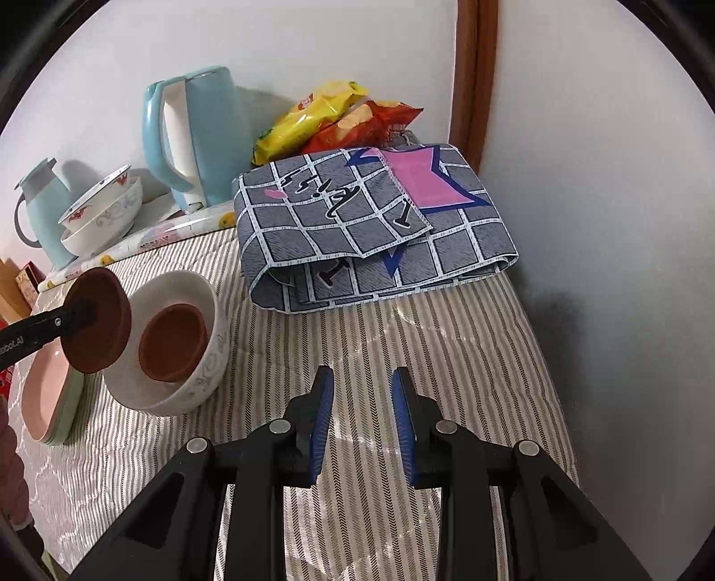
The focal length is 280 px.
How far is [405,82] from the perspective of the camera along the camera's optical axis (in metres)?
0.357

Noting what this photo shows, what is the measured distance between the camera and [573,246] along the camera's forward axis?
0.265 m

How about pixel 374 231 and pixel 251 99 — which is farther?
pixel 251 99

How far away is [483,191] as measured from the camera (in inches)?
10.01

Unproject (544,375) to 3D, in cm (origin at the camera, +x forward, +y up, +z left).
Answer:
(19.6, -6.2, -15.8)

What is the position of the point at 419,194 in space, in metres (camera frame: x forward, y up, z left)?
(0.257, 0.110, -0.057)

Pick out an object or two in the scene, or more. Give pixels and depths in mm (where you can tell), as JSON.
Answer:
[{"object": "pale green plate", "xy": [72, 402]}, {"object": "pink plate", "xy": [43, 393]}, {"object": "folded grey checked cloth", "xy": [371, 224], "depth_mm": 252}, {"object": "white patterned bowl", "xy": [210, 358], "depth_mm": 156}, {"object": "striped quilted bed cover", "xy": [402, 340], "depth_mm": 222}]

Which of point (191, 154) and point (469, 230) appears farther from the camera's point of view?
point (191, 154)

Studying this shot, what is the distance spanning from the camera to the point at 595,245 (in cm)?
22.4

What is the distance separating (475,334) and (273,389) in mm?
172

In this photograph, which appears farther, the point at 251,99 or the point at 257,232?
the point at 251,99

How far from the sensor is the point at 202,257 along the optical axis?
11.43 inches

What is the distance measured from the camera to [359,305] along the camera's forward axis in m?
0.241

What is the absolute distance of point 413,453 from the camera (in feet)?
0.232

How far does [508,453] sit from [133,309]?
0.906 ft

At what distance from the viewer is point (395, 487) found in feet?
0.511

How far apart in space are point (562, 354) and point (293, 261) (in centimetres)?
36.5

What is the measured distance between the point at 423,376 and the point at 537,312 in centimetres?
28.2
